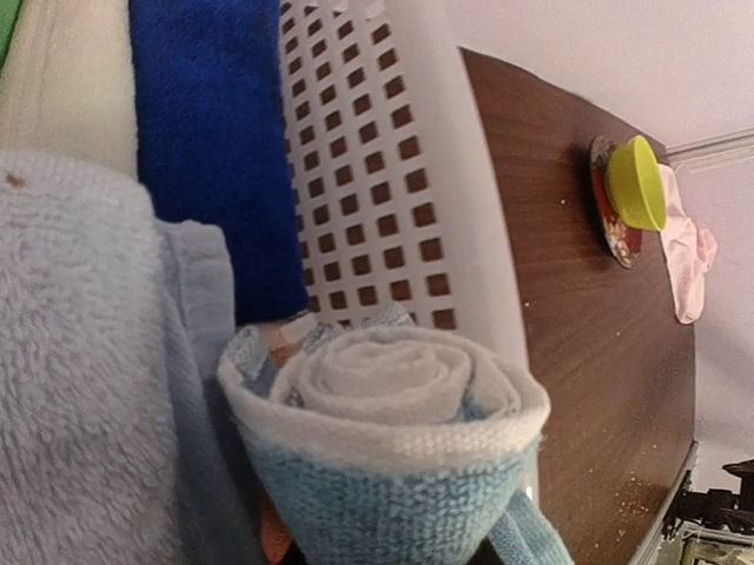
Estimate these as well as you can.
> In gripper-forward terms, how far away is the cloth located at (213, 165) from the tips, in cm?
I'd say 4.7 cm.
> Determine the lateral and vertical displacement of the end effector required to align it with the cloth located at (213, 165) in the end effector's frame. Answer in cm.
Move the gripper 5.2 cm left and 7.8 cm up.
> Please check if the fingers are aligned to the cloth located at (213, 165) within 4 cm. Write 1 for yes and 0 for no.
0
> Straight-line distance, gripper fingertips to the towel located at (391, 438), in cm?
Distance is 5.4 cm.
